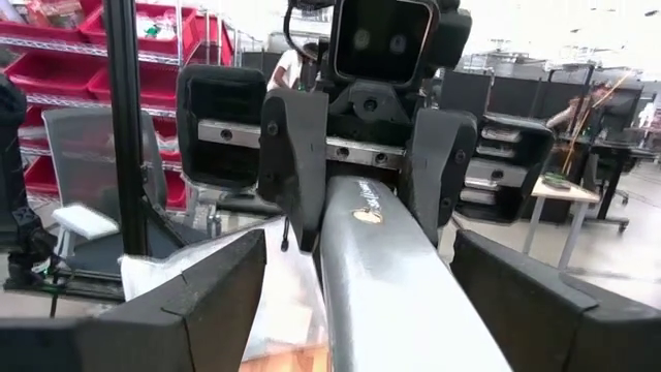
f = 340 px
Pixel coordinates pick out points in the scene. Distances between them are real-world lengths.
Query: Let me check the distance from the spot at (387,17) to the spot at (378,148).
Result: 6.3 centimeters.
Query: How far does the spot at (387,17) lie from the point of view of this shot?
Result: 16.0 centimeters.
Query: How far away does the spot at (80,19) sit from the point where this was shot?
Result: 185.4 centimeters.
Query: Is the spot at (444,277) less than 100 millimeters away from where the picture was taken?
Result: Yes.
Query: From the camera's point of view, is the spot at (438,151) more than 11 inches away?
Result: No.
